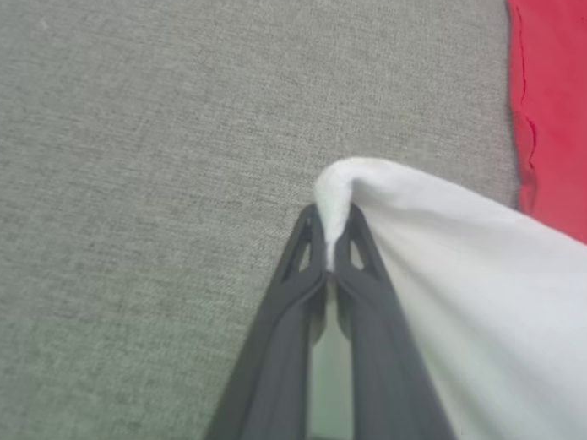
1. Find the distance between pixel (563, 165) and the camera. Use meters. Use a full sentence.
The camera sees pixel (563, 165) at a depth of 0.155 meters.
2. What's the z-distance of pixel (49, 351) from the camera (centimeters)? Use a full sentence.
The distance from the camera to pixel (49, 351) is 12.1 centimeters.
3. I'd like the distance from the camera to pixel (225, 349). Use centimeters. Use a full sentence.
The camera is separated from pixel (225, 349) by 12.3 centimeters.
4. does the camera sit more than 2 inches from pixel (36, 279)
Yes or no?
Yes.
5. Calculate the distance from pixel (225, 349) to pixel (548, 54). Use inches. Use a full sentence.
A straight line from pixel (225, 349) to pixel (548, 54) would be 8.3 inches long.
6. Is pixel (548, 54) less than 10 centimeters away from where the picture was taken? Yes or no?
No.
